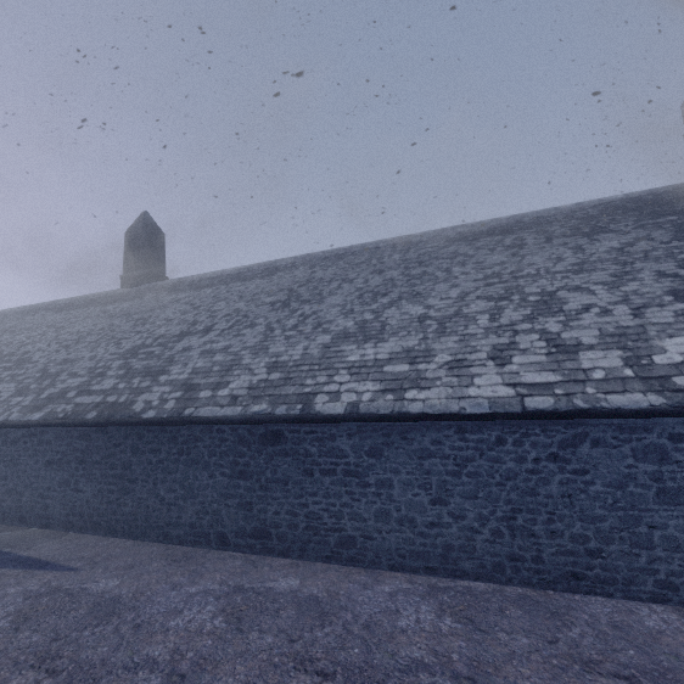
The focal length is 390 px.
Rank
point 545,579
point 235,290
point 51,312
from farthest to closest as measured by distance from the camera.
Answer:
point 51,312, point 235,290, point 545,579

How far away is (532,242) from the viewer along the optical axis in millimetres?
11530

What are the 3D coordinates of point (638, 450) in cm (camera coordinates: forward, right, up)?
(628, 459, -170)

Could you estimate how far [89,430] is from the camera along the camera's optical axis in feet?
32.9

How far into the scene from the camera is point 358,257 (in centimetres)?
1452

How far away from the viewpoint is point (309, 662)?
4.70 metres

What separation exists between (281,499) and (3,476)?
9.15m

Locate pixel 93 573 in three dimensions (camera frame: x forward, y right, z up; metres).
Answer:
(7.29, -4.84, -4.51)

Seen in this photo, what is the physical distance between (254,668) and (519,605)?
3948 millimetres

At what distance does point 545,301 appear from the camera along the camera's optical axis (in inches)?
356

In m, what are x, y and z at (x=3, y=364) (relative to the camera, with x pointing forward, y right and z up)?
(14.85, -13.51, -0.90)

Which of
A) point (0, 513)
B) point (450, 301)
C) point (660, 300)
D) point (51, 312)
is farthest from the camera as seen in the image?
point (51, 312)

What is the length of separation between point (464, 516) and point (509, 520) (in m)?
0.72

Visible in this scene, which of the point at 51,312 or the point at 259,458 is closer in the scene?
the point at 259,458

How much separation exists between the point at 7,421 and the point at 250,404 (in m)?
7.99

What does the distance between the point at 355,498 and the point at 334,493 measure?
46cm

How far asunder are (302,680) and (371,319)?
7.52 metres

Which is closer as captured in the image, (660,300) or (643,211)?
(660,300)

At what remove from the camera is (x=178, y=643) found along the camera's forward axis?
5.10 metres

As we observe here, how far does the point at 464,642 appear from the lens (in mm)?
5088

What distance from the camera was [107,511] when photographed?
9.49 m

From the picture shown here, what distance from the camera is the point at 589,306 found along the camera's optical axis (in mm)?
8509

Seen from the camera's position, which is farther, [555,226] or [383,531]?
[555,226]
